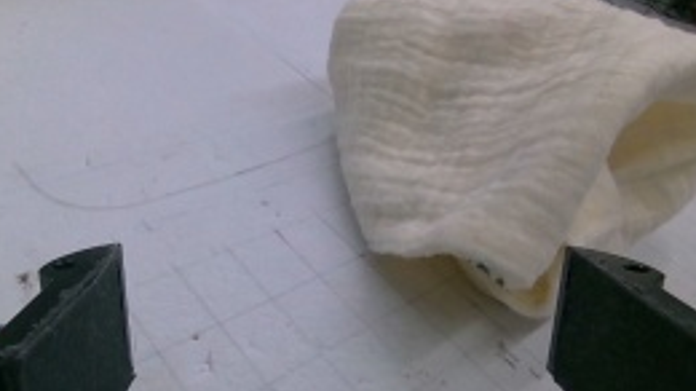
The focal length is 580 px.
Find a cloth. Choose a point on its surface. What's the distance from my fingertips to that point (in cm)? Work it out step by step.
Where the fingertips would meet: pixel (333, 290), depth ≈ 11.4 cm
Cloth: pixel (542, 116), depth ≈ 18.0 cm
Ahead = object depth - fingertip depth = 18.0 - 11.4 = 6.6 cm
Right of the fingertips ≈ 7.0 cm
Down from the fingertips ≈ -5.0 cm
Straight-line distance = √(ahead² + right² + down²) = √(6.6² + 7.0² + (-5.0)²) = 10.8 cm
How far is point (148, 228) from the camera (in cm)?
19.2
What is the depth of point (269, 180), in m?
0.222
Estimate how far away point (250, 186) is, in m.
0.218
